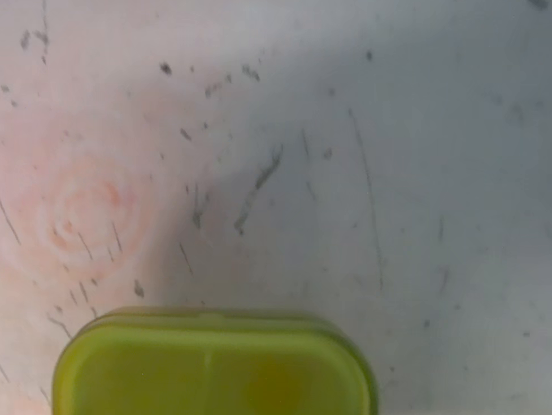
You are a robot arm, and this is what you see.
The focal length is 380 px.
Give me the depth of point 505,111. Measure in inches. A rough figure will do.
5 inches
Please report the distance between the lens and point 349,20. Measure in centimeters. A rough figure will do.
13 centimeters
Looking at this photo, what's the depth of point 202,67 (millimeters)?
123 millimeters
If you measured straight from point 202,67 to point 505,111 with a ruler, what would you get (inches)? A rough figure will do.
4 inches
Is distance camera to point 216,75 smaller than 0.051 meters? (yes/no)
no
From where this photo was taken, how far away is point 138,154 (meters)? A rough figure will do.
0.12 meters
